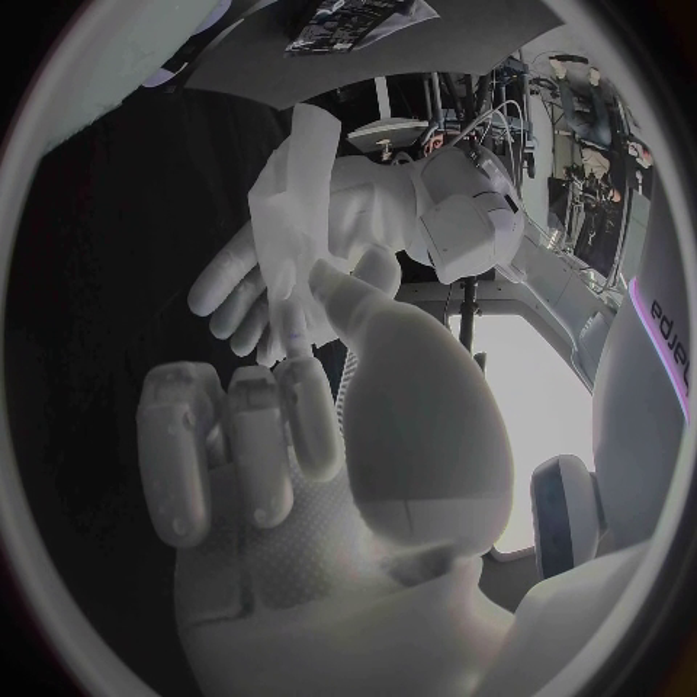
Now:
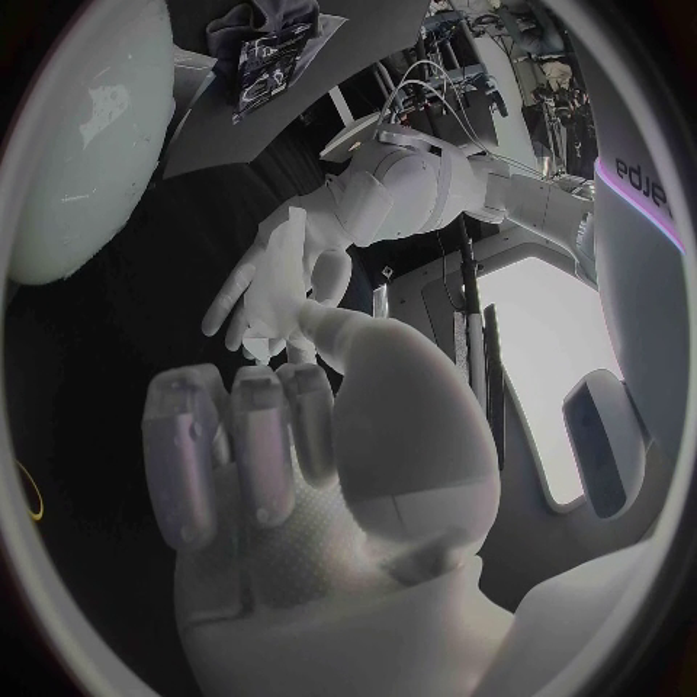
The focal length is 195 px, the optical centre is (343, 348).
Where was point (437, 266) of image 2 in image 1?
[429, 288]
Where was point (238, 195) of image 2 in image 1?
[256, 141]
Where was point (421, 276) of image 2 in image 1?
[411, 292]
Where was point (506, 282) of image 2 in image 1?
[489, 329]
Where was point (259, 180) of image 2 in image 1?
[280, 135]
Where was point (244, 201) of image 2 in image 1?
[261, 149]
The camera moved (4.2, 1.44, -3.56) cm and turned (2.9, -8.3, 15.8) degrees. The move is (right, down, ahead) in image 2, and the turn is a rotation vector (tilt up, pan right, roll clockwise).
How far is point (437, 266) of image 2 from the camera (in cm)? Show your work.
Match in image 1: (429, 288)
Lens distortion: too large to triangulate
Depth ~ 259.7 cm
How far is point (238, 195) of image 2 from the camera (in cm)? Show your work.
Match in image 1: (256, 141)
Lens distortion: too large to triangulate
Depth ~ 80.8 cm
